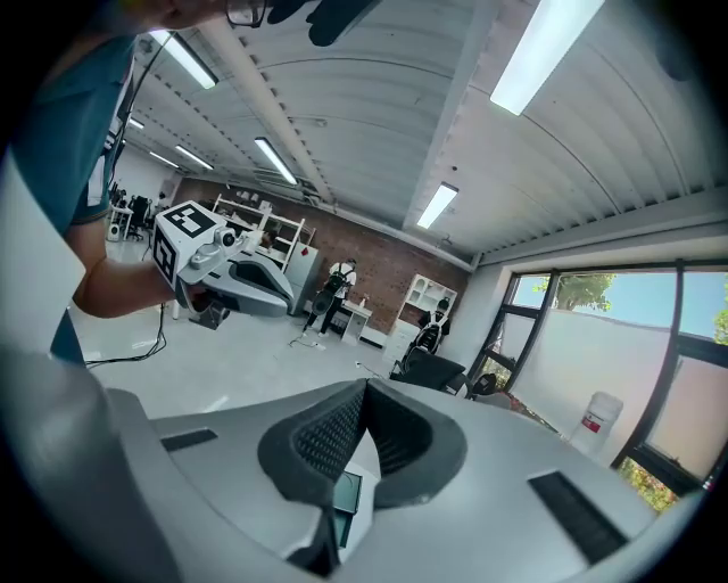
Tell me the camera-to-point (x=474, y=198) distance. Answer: 2.05 metres.
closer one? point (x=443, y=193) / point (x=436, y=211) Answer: Point (x=443, y=193).
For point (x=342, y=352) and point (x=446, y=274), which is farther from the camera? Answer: Point (x=446, y=274).
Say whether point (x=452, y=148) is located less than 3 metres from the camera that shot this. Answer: Yes.
